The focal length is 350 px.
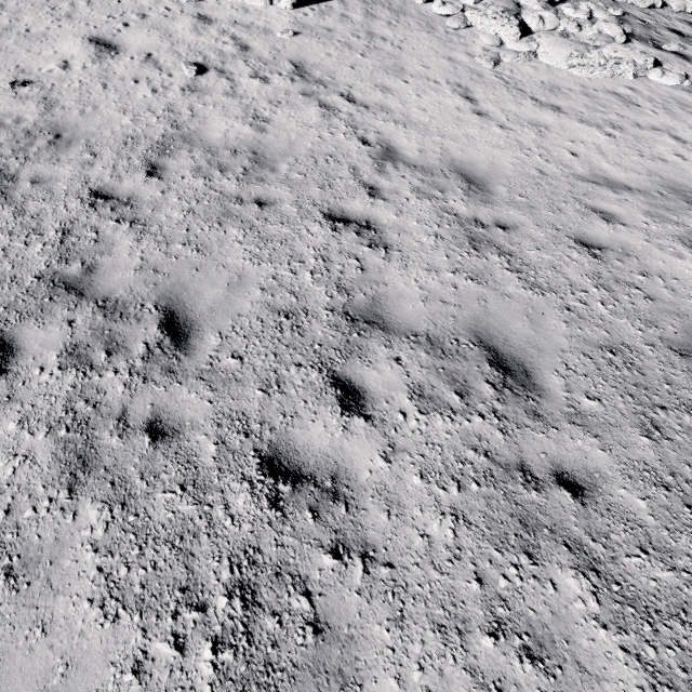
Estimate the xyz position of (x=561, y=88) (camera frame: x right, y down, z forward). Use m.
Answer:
(5.61, -6.70, 8.99)

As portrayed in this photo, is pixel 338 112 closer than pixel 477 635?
No

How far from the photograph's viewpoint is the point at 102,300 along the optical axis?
462 centimetres

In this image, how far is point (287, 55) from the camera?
9375 mm

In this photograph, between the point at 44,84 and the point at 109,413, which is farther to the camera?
the point at 44,84

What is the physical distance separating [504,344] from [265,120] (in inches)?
277

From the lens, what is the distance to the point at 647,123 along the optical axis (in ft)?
26.5

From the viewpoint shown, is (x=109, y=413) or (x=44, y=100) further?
(x=44, y=100)

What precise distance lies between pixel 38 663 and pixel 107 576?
1.93ft

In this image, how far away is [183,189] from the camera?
616cm

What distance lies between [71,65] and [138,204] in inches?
252

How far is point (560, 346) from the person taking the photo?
14.3ft

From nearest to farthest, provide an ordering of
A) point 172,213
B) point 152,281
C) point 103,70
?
1. point 152,281
2. point 172,213
3. point 103,70

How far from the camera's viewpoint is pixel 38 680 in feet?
8.00

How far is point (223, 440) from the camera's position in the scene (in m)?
3.52

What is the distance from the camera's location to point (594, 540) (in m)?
3.03

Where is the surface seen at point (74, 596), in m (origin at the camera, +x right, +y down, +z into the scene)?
(-2.14, 1.97, 2.72)

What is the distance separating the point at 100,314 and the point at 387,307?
3754mm

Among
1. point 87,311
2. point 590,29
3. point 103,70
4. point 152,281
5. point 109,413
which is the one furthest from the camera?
point 590,29

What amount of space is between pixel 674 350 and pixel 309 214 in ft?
18.0

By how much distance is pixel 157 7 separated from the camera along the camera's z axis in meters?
10.8

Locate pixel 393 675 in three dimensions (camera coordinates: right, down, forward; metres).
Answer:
(0.34, 2.38, 2.50)

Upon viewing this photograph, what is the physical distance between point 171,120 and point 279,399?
7.35 metres
